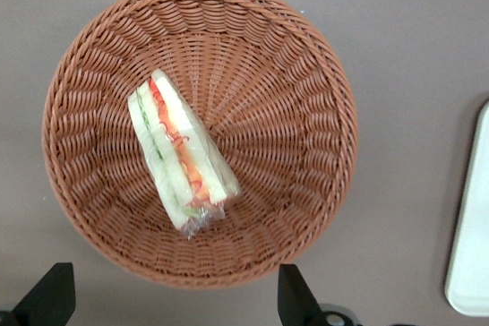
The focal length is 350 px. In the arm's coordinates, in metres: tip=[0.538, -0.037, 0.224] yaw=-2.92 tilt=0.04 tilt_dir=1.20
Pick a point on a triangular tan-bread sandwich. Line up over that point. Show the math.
Triangular tan-bread sandwich: pixel (180, 154)
Spot straight below the gripper: (190, 202)
Gap right in the picture ≈ -0.009 m
Gap up in the picture ≈ 0.031 m
Picture right, in the arm's axes = (cos(yaw), sin(yaw)) = (cos(-2.92), sin(-2.92)) = (-0.976, -0.220)
Picture up, in the arm's axes = (-sin(yaw), cos(yaw)) = (0.220, -0.976)
Move = gap right × picture right + gap up × picture up = -0.009 × (-0.976, -0.220) + 0.031 × (0.220, -0.976) = (0.016, -0.028) m
Goal = tip + move = (0.538, -0.037) + (0.016, -0.028) = (0.554, -0.065) m
Distance to move = √(0.016² + (-0.028)²) = 0.032 m
Lined up before the move (within 0.02 m)? 0.032 ≥ 0.02, so no
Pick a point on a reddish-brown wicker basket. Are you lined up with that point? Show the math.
Reddish-brown wicker basket: pixel (96, 72)
Spot straight below the gripper: (190, 202)
Gap right in the picture ≈ -0.094 m
Gap up in the picture ≈ 0.098 m
Picture right, in the arm's axes = (cos(yaw), sin(yaw)) = (cos(-2.92), sin(-2.92)) = (-0.976, -0.220)
Picture up, in the arm's axes = (-sin(yaw), cos(yaw)) = (0.220, -0.976)
Move = gap right × picture right + gap up × picture up = -0.094 × (-0.976, -0.220) + 0.098 × (0.220, -0.976) = (0.113, -0.075) m
Goal = tip + move = (0.538, -0.037) + (0.113, -0.075) = (0.651, -0.112) m
Distance to move = √(0.113² + (-0.075)²) = 0.136 m
Lined up (within 0.02 m)? 0.136 ≥ 0.02, so no
